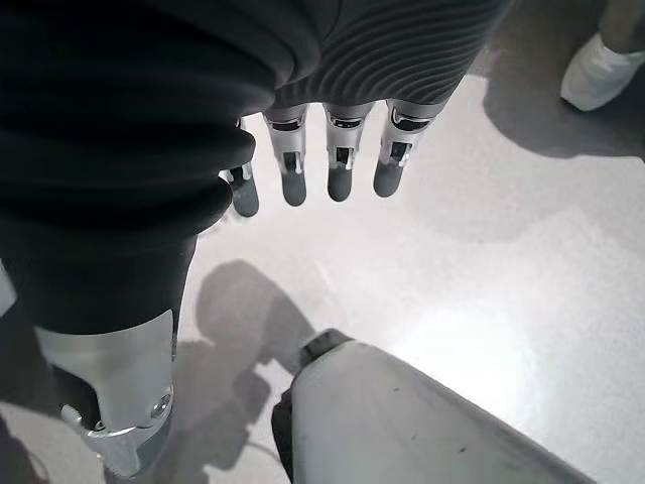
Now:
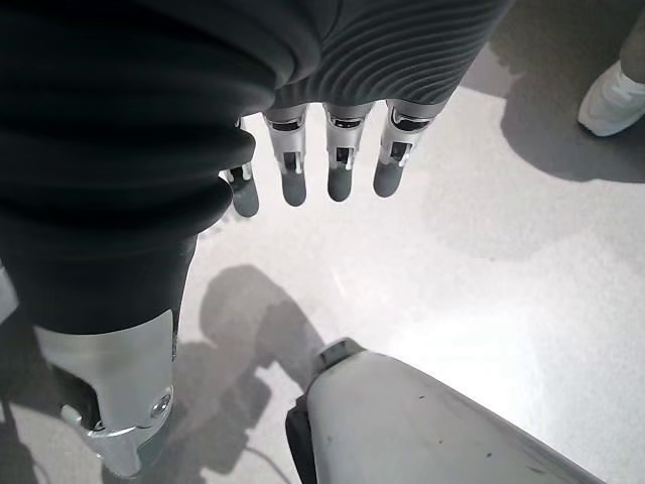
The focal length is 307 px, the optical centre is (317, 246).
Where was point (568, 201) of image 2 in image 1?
[554, 178]
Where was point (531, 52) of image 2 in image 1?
[511, 29]
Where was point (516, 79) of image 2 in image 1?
[496, 57]
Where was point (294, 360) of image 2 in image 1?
[289, 354]
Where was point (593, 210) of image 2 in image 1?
[579, 186]
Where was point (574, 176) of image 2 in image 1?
[559, 153]
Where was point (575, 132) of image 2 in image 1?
[559, 108]
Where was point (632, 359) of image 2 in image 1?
[623, 333]
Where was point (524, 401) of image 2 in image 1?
[518, 380]
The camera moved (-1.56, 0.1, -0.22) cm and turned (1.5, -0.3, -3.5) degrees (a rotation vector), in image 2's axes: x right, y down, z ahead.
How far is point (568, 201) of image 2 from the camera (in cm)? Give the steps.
In image 1: (554, 178)
Lens distortion: small
Without the rotation = (554, 178) rotated by (-1.5, 0.3, 3.5) degrees = (559, 201)
Shift in x = 559 - 568 = -9 px, too small to triangulate
Depth by eye ≈ 43.8 cm
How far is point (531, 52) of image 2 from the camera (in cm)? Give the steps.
In image 1: (511, 29)
Lens distortion: small
Without the rotation = (511, 29) rotated by (-1.5, 0.3, 3.5) degrees = (522, 52)
Shift in x = 522 - 531 = -9 px, too small to triangulate
Depth by eye ≈ 47.6 cm
